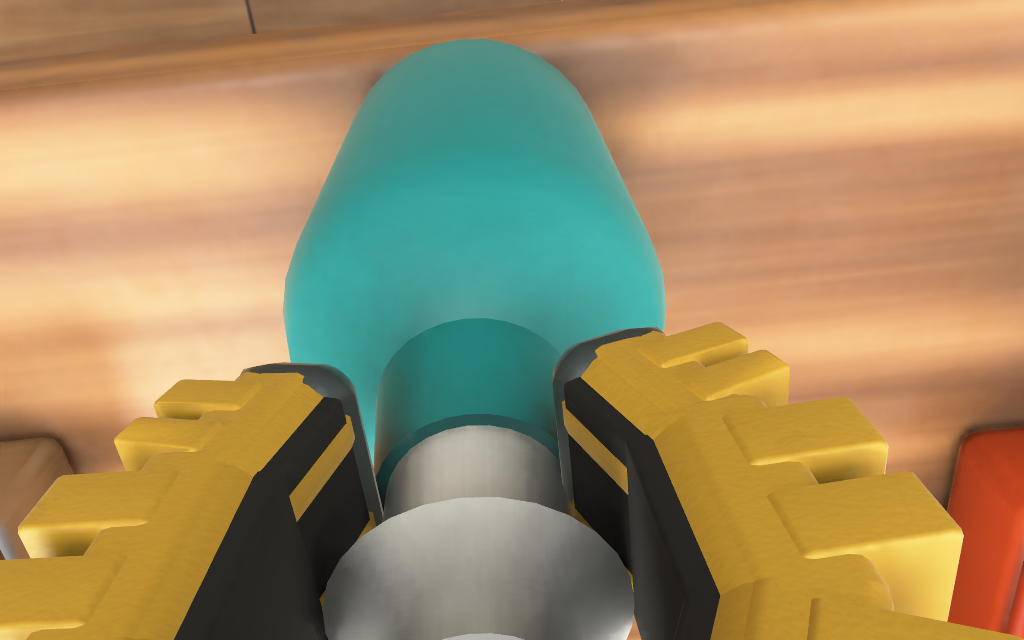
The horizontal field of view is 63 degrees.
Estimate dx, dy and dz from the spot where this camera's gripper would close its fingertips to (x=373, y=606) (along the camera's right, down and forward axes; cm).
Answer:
(-1.0, 1.2, -1.6)

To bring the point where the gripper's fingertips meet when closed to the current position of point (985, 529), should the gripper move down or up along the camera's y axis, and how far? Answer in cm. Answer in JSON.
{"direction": "down", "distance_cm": 5.4}

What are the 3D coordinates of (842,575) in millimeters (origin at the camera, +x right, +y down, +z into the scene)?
(28, 22, 72)

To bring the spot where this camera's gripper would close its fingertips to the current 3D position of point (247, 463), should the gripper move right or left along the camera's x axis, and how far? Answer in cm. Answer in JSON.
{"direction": "left", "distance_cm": 2.5}

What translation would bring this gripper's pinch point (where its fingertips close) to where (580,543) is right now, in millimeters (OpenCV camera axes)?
(15, 5, -16)

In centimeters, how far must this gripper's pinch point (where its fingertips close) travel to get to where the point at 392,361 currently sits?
3.3

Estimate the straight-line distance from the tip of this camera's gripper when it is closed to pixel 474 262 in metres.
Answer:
0.04

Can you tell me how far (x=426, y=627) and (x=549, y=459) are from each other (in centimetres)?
3.4

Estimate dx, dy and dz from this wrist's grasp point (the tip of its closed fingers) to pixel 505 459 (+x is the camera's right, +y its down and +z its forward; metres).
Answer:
(0.005, -0.003, -0.001)

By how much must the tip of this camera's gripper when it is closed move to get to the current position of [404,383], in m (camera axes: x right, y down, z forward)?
(-0.011, -0.012, 0.017)

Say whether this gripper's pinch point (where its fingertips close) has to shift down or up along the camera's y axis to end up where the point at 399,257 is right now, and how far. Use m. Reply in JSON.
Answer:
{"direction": "up", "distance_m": 0.033}

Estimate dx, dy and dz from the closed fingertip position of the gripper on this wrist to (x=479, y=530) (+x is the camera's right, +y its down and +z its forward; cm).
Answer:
(0.3, 0.2, -1.9)

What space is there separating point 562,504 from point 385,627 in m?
0.03

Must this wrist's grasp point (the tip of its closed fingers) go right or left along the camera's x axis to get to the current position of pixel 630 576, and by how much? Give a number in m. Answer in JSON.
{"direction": "right", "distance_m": 0.021}

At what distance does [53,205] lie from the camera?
0.26m

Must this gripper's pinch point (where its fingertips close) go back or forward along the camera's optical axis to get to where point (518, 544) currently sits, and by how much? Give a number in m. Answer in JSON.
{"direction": "back", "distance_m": 0.018}

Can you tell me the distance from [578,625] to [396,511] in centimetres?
2.9

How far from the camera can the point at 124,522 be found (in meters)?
0.09

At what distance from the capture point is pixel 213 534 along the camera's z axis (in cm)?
8.8

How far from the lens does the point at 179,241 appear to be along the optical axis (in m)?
0.27
